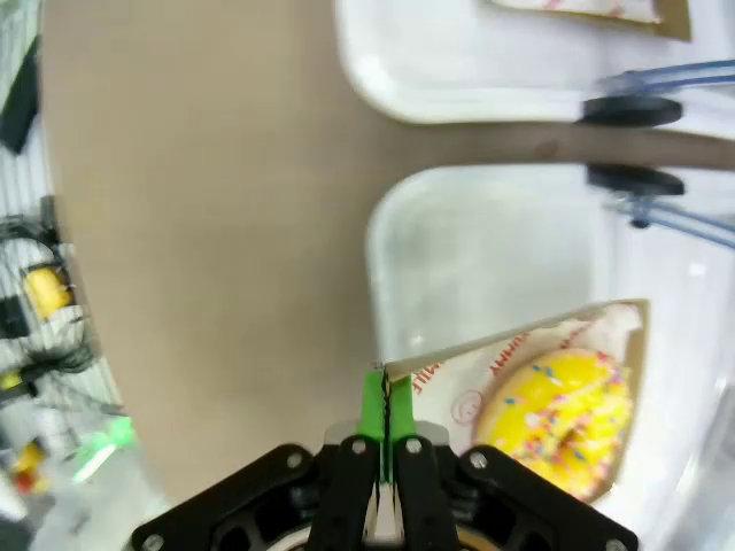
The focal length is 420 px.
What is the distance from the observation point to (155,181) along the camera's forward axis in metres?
0.252

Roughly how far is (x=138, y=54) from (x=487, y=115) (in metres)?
0.231

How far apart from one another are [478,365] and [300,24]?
0.216 m

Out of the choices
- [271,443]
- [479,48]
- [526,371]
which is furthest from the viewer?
[271,443]

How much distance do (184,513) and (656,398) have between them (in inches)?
14.21

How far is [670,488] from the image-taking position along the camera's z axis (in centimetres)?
33.0

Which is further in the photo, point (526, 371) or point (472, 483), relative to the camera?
point (526, 371)

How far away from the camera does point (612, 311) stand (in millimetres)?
180

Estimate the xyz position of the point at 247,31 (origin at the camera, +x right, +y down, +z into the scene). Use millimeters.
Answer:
(-75, -158, 218)

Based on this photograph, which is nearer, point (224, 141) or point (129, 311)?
point (224, 141)

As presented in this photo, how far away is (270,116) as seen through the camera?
237 mm

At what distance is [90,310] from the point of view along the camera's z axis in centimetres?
28.8

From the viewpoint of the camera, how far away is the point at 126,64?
0.734 feet

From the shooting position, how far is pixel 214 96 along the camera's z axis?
0.233 m

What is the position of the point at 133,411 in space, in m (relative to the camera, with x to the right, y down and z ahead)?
(-0.211, 0.113, 0.321)

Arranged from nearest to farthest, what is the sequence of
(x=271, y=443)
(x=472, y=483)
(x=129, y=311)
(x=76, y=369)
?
(x=472, y=483) < (x=129, y=311) < (x=271, y=443) < (x=76, y=369)

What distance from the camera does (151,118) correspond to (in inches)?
9.35

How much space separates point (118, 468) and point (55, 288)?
27.6 centimetres

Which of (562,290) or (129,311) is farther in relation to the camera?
(129,311)

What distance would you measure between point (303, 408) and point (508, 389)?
0.186 meters

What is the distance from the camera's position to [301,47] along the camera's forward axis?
222 mm

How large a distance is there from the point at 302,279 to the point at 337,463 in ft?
0.601

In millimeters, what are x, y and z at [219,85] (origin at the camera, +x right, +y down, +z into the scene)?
(-94, -126, 230)
